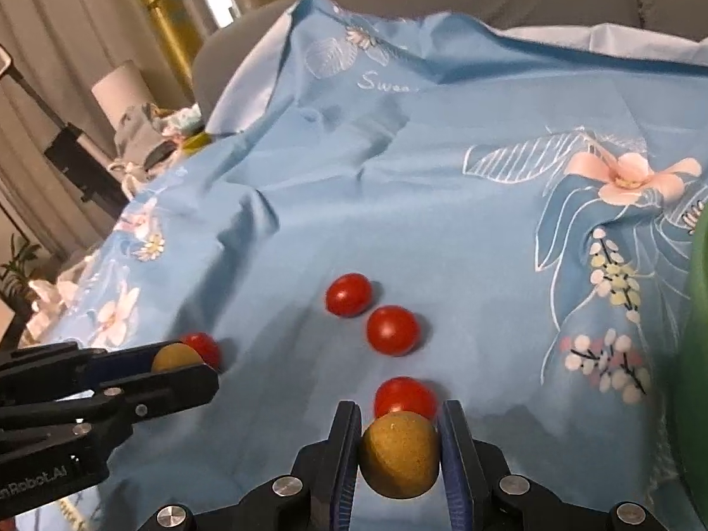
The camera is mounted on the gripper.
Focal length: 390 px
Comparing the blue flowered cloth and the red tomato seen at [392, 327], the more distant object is the blue flowered cloth.
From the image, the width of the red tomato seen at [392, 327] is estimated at 0.028 m.
